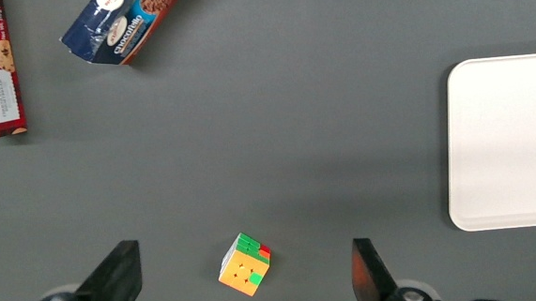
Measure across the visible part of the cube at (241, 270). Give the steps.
Actual span: about 7.5 cm
Endpoints: (233, 288), (257, 241)
Span in pixels = sqrt((257 - 233)^2 + (288 - 241)^2) = 53 px
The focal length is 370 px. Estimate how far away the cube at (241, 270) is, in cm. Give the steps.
Depth = focal length * actual span / span in pixels = 370 * 7.5 / 53 = 52.4 cm
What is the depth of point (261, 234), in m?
0.574
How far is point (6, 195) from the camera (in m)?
0.561
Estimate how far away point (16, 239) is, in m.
0.571
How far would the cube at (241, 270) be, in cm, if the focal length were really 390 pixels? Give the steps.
Depth = focal length * actual span / span in pixels = 390 * 7.5 / 53 = 55.2 cm
